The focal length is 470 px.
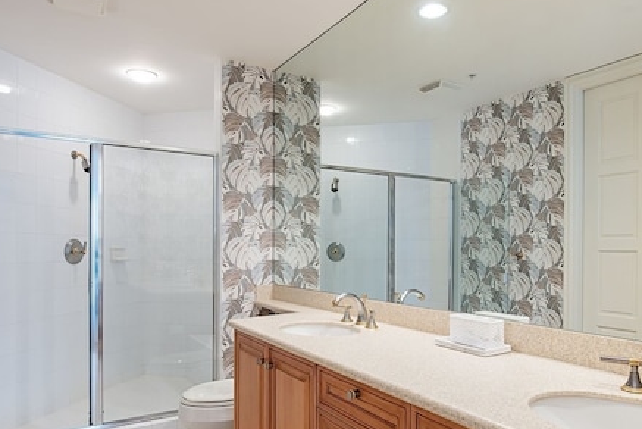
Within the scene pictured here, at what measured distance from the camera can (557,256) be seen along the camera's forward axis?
1.47 meters

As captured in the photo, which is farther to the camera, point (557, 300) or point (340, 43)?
point (340, 43)

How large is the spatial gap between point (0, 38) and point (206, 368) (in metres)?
2.26

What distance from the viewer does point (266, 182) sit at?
3132 mm

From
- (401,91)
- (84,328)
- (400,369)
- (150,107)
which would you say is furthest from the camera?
(150,107)

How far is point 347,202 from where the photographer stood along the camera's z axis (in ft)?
8.70

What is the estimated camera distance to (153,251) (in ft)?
9.95

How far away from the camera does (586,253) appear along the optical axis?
138 centimetres

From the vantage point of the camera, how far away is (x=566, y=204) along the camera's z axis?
1450mm

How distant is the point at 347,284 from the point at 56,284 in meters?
2.03

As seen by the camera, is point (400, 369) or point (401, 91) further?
point (401, 91)

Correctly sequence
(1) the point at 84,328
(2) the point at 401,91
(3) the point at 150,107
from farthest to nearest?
(3) the point at 150,107, (1) the point at 84,328, (2) the point at 401,91

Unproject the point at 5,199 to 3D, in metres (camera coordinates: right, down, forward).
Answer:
(-1.93, -0.09, 2.97)

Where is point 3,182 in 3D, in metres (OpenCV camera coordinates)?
(-1.93, -0.18, 2.96)

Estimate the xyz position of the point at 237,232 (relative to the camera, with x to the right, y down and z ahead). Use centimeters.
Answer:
(-53, 12, 302)

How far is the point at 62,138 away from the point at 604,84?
8.70ft

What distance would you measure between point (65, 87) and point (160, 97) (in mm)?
689

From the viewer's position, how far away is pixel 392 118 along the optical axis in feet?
7.57

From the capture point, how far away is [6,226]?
117 inches

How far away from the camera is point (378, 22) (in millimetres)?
2309

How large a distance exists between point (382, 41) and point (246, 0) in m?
0.68

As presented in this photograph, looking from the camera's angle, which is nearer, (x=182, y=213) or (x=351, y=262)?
(x=351, y=262)

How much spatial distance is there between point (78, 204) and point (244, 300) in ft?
4.50
